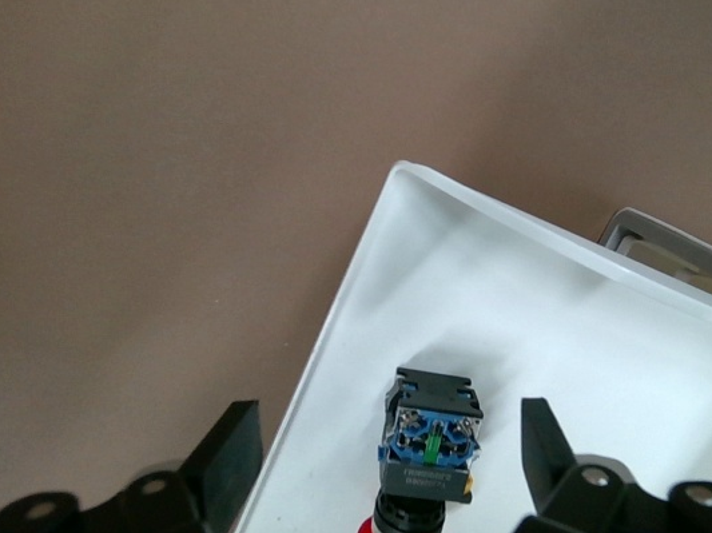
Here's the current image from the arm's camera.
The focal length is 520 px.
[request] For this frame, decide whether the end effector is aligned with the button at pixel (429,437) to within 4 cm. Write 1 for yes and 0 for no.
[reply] 1
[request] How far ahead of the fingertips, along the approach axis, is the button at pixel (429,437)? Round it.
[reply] 1 in.
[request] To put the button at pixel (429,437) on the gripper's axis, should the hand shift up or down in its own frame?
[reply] Down.
